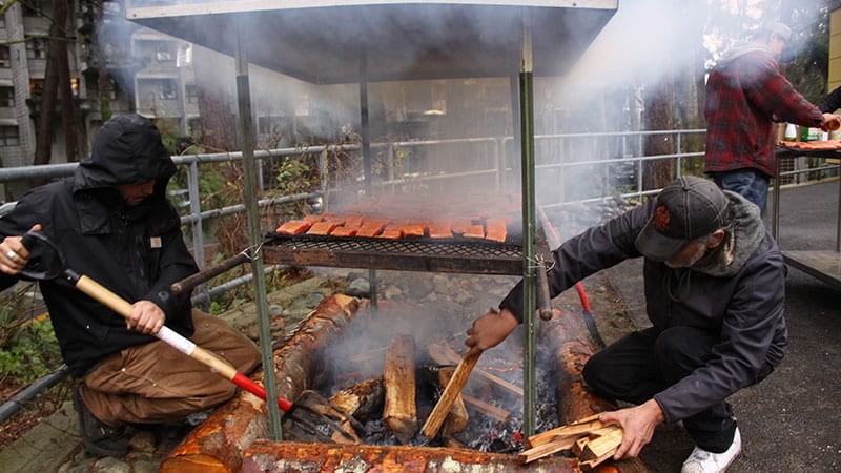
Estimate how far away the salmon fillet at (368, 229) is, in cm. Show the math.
Opposite edges: (355, 235), (384, 222)
Real size ≈ 16.2 cm
Size in the image = √((384 − 355)² + (235 − 222)²) = 32 px
Focal length ≈ 540 px
Distance from the camera = focal length × real size / size in the image = 540 × 16.2 / 32 = 273.4 cm
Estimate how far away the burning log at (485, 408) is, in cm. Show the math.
Opposite edges: (461, 398), (509, 418)
Real size ≈ 29.8 cm
Size in the image = √((509 − 461)² + (418 − 398)²) = 52 px
Distance from the camera = focal length × real size / size in the image = 540 × 29.8 / 52 = 309.5 cm
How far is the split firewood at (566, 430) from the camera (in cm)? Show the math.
Opposite edges: (526, 447), (601, 421)
Real size ≈ 33.3 cm
Size in the image = √((601 − 526)² + (447 − 421)²) = 79 px
Distance from the camera = focal length × real size / size in the image = 540 × 33.3 / 79 = 227.6 cm
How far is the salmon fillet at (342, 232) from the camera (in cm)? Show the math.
Opposite edges: (332, 231), (356, 232)
Real size ≈ 12.6 cm
Size in the image = √((356 − 332)² + (232 − 231)²) = 24 px
Distance from the camera = focal length × real size / size in the image = 540 × 12.6 / 24 = 283.5 cm
